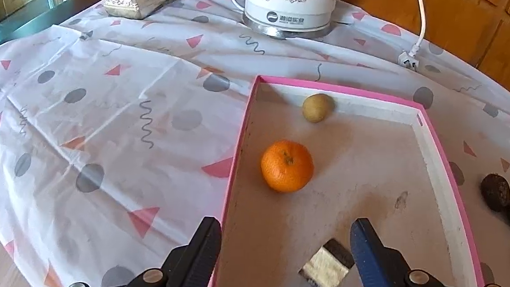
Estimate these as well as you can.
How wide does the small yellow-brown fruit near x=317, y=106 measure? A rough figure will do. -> 0.03m
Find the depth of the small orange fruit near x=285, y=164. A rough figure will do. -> 0.20m
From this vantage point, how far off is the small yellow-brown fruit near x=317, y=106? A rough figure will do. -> 0.26m
